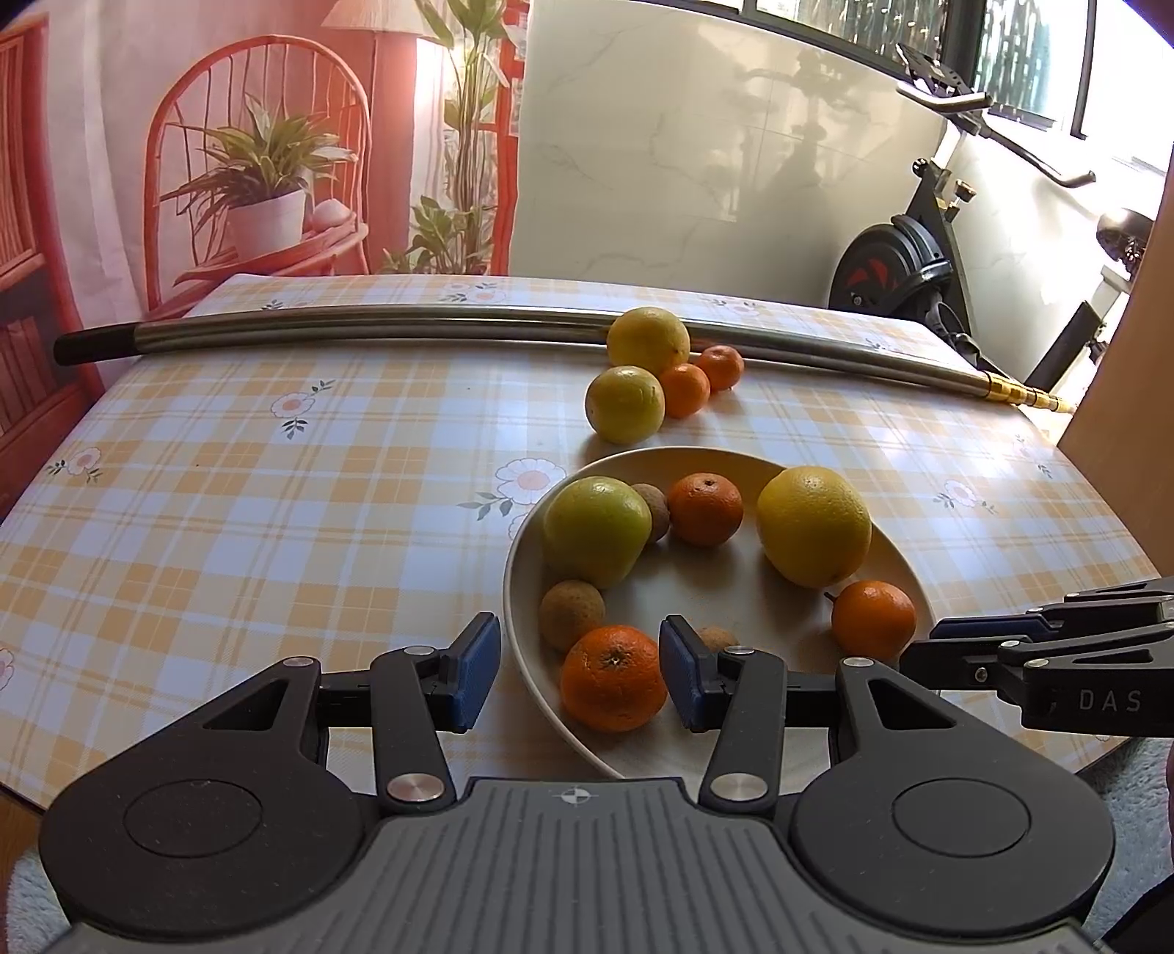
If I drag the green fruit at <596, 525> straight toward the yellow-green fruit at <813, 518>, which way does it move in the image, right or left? right
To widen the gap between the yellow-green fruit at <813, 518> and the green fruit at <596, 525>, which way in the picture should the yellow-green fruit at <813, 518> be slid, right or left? right
